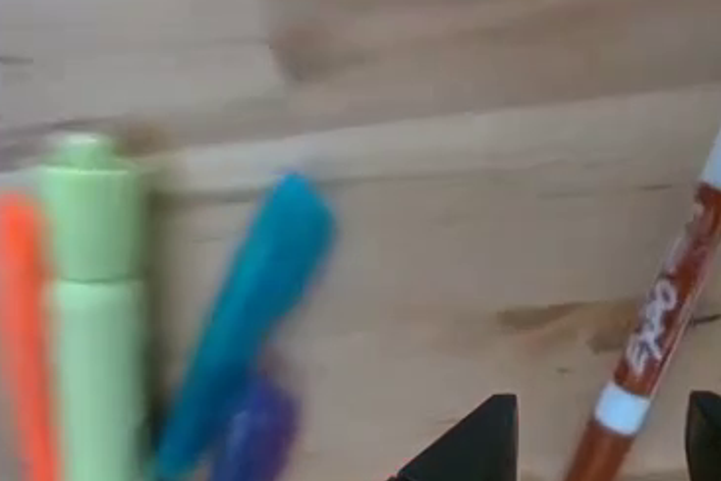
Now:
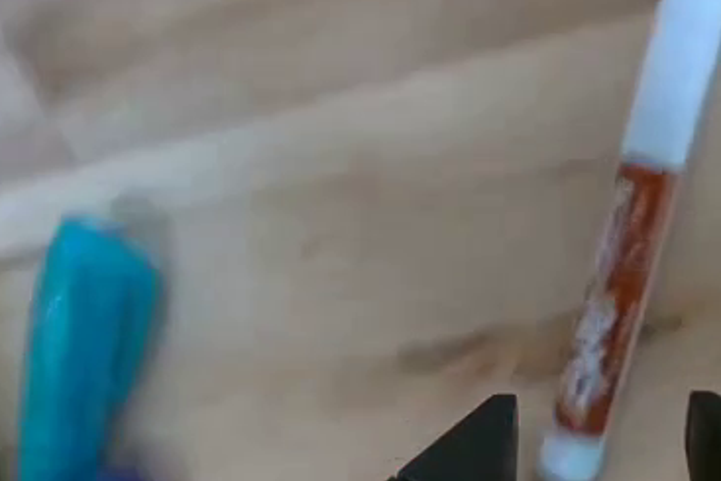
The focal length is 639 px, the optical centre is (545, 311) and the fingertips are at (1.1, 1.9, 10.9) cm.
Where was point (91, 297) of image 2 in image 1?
[284, 238]
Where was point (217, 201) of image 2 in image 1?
[388, 175]
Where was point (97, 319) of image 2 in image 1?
[282, 255]
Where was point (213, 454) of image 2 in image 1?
[335, 376]
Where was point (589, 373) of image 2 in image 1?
[647, 346]
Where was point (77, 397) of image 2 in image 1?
[249, 316]
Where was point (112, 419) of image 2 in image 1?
[267, 334]
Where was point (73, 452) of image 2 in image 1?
[233, 360]
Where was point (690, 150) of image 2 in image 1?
out of view
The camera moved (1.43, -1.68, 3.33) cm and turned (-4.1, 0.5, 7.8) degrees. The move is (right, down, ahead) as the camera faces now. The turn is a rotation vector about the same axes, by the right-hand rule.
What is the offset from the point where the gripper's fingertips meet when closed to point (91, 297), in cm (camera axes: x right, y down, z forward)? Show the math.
Same point in image 1: (284, 238)
Lens distortion: small
With the camera's turn undone = (284, 238) rotated by (4.1, -0.5, -7.8) degrees = (264, 228)
Shift in x = 264 - 91 = 173 px
Pixels from centre = 264 - 545 = -281 px
Depth = (focal length * move right - pixels from centre * move ahead) / shift = (639 * 1.43 - (-281) * 3.33) / 173 = (913.77 - (-935.73)) / 173 = 1849.5 / 173 = 10.7 cm
Right of the camera = (x - centre x) * depth / focal length = (91 - 545) * 10.7 / 639 = -7.6 cm
Down from the camera = (y - centre y) * depth / focal length = (297 - 311) * 10.7 / 639 = -0.2 cm
From the fingertips = (right, down, depth) - fingertips = (-7.6, -0.2, 10.7) - (1.1, 1.9, 10.9) = (-8.7, -2.1, -0.2) cm
Would the fingertips close on that exact spot? no
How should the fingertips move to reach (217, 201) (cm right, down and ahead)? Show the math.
Same point in image 1: (388, 175)
Lens distortion: small
With the camera's turn undone = (388, 175) rotated by (4.1, -0.5, -7.8) degrees = (359, 150)
Shift in x = 359 - 217 = 142 px
Pixels from centre = 359 - 545 = -186 px
Depth = (focal length * move right - pixels from centre * move ahead) / shift = (639 * 1.43 - (-186) * 3.33) / 142 = (913.77 - (-619.38)) / 142 = 1533.15 / 142 = 10.8 cm
Right of the camera = (x - centre x) * depth / focal length = (217 - 545) * 10.8 / 639 = -5.5 cm
Down from the camera = (y - centre y) * depth / focal length = (201 - 311) * 10.8 / 639 = -1.9 cm
From the fingertips = (right, down, depth) - fingertips = (-5.5, -1.9, 10.8) - (1.1, 1.9, 10.9) = (-6.6, -3.8, -0.1) cm
Would the fingertips close on that exact spot? no
